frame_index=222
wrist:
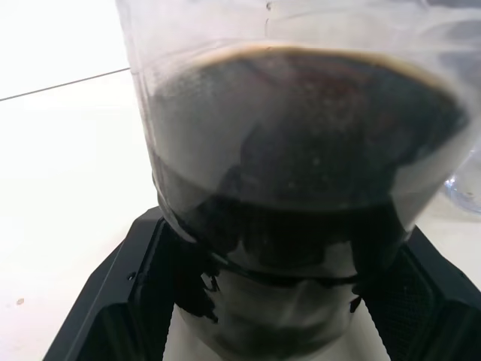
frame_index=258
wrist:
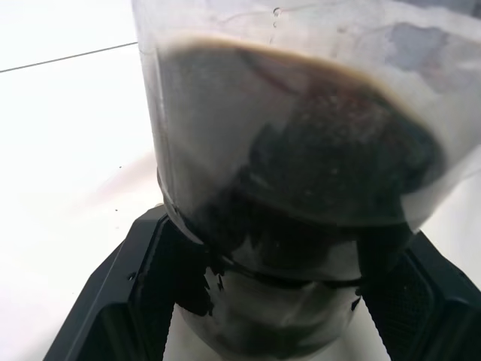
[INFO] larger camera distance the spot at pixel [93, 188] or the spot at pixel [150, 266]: the spot at pixel [93, 188]
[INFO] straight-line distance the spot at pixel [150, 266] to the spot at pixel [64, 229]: 8.3 cm
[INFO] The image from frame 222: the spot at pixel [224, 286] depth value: 6.6 cm
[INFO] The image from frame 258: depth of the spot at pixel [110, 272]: 6.2 cm
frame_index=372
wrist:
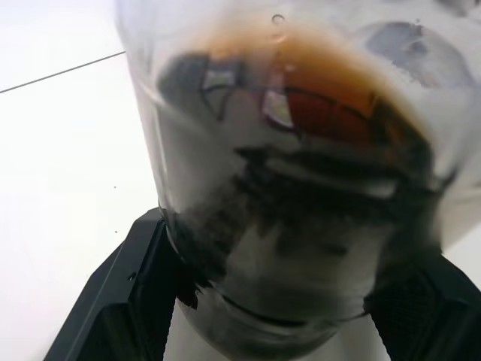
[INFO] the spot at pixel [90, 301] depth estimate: 6.1 cm
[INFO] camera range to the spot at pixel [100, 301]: 6.0 cm
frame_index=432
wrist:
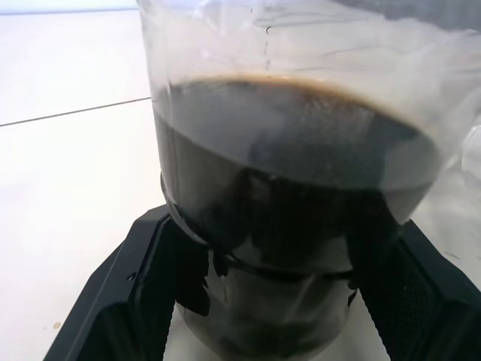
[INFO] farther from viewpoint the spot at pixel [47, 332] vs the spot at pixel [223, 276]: the spot at pixel [47, 332]
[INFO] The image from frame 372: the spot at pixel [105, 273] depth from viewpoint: 6.7 cm
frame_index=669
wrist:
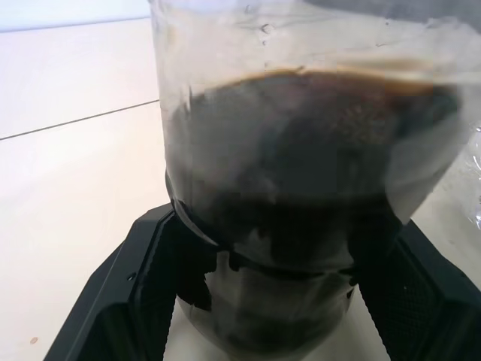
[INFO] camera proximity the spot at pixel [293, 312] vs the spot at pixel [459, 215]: the spot at pixel [293, 312]
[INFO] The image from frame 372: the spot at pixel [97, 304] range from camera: 6.0 cm
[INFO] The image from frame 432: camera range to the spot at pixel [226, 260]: 6.5 cm
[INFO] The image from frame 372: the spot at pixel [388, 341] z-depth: 7.7 cm
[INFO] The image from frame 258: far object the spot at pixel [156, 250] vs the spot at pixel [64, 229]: the spot at pixel [64, 229]
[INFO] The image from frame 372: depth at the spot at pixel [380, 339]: 7.7 cm
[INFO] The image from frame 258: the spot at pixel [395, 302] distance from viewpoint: 7.0 cm
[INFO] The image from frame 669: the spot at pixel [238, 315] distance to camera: 7.6 cm
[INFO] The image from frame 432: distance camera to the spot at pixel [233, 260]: 6.4 cm
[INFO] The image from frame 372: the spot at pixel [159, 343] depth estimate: 7.3 cm
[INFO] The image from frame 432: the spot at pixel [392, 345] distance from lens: 7.0 cm
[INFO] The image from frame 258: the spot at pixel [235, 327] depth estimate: 7.3 cm
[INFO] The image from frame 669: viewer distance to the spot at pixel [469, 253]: 14.1 cm
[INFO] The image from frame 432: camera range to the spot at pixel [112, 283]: 6.1 cm
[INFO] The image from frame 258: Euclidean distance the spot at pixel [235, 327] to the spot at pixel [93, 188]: 10.4 cm
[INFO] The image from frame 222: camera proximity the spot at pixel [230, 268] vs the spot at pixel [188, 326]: the spot at pixel [230, 268]
